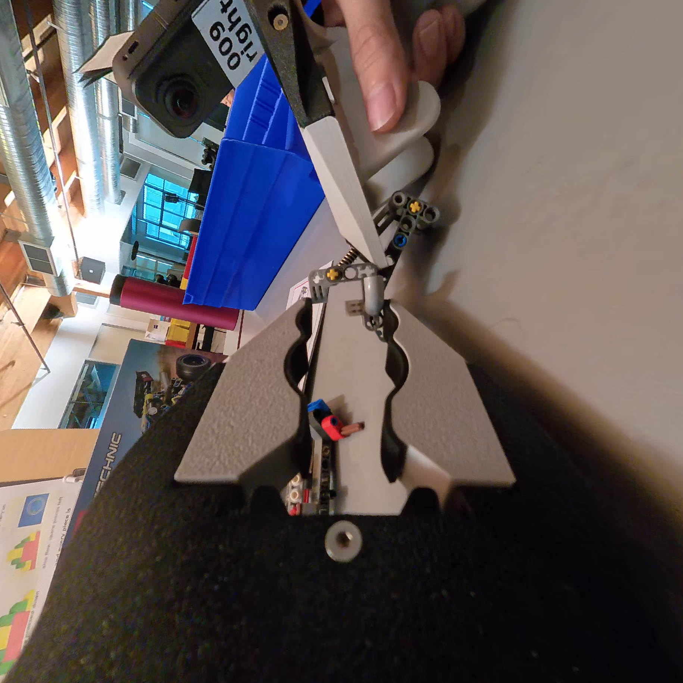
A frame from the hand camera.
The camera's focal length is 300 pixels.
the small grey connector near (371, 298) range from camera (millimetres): 124
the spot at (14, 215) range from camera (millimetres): 4042
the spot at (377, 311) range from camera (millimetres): 129
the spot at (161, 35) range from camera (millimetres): 150
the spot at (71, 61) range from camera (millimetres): 3853
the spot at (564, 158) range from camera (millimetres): 99
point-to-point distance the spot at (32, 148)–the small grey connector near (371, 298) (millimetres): 5012
